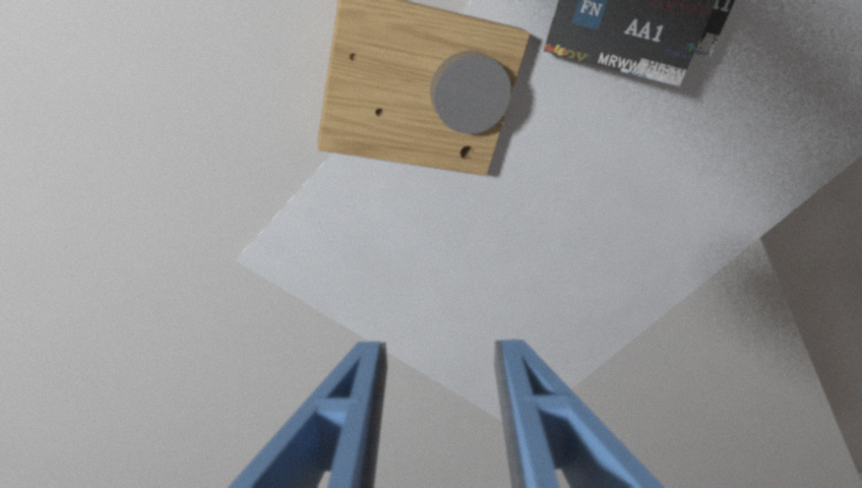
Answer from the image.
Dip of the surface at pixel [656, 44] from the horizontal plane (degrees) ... 24
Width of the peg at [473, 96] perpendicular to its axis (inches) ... 2
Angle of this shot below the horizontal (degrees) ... 57
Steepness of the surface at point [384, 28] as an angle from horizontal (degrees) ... 0
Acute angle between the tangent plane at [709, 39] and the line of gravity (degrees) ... 90
